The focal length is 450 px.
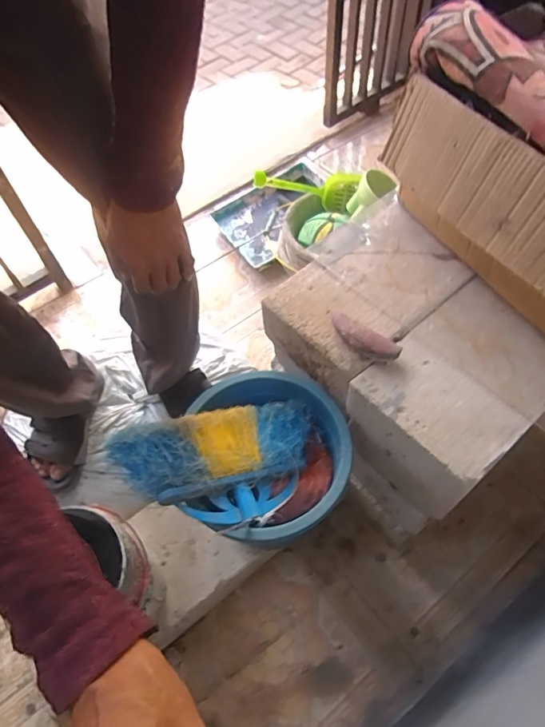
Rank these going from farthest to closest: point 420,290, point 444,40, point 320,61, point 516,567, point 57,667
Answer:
point 320,61, point 516,567, point 420,290, point 444,40, point 57,667

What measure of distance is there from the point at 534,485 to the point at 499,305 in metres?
0.489

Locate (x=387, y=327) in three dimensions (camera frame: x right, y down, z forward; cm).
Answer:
(17.1, -5.3, 67.1)

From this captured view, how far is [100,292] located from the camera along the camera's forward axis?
52.13 inches

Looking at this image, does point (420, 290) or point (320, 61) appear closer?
point (420, 290)

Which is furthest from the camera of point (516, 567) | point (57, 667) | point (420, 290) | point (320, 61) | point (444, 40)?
point (320, 61)

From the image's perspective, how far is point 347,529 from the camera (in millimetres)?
918

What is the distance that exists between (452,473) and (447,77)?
50.8cm

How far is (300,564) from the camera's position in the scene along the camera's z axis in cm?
88.1

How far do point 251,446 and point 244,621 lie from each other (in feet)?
1.223

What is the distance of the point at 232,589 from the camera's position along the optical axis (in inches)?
32.46

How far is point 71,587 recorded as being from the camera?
263 millimetres

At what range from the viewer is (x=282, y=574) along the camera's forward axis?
2.850 ft

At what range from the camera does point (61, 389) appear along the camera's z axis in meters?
0.786

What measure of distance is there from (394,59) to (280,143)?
3.098 feet

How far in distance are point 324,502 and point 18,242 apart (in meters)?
1.007

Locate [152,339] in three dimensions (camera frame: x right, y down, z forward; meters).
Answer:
(-0.200, -0.039, 0.755)

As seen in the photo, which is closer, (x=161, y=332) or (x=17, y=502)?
(x=17, y=502)

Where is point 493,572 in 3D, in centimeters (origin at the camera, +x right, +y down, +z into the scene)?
(42.4, 40.1, 86.9)

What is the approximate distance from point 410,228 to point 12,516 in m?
0.713

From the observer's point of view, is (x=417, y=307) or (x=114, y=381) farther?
(x=114, y=381)

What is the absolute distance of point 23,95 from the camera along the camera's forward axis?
480 mm

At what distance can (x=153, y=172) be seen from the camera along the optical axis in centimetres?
44.0
